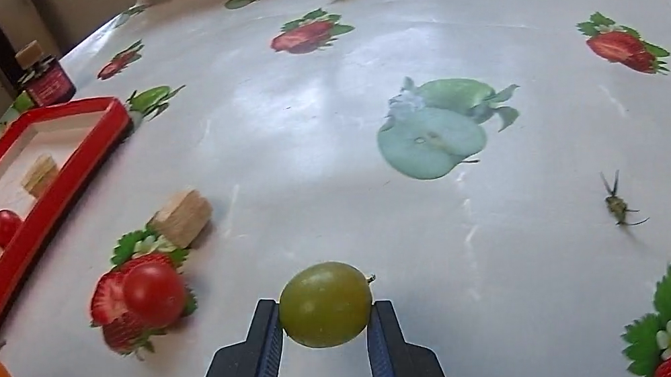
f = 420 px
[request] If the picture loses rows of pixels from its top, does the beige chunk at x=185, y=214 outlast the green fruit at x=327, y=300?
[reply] no
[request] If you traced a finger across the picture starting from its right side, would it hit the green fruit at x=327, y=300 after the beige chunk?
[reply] no
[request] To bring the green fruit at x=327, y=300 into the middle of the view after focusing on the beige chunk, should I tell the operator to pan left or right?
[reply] right
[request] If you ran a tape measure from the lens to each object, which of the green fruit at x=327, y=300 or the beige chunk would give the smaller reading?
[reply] the green fruit
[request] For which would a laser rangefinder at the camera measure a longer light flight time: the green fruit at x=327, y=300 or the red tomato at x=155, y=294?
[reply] the red tomato
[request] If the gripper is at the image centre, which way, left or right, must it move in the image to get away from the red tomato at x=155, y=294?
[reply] right
